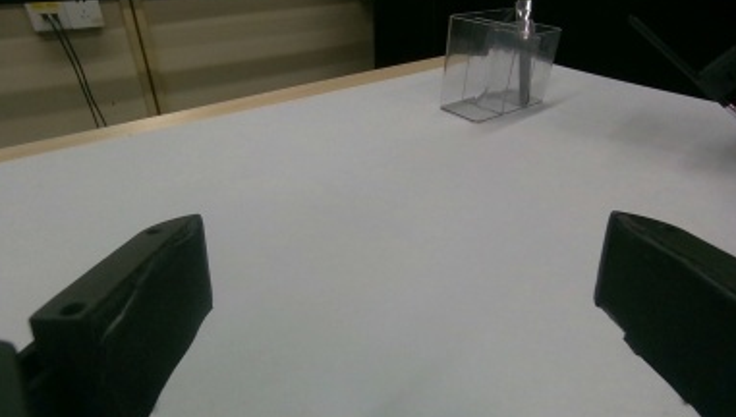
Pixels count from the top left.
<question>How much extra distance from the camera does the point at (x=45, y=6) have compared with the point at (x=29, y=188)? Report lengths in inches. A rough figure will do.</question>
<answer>31 in</answer>
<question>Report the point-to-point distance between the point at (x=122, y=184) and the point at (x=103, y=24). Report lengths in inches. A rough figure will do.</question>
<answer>46 in</answer>
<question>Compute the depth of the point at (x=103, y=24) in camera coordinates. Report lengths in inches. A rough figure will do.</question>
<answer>47 in</answer>
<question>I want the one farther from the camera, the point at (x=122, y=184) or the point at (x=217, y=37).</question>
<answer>the point at (x=217, y=37)</answer>
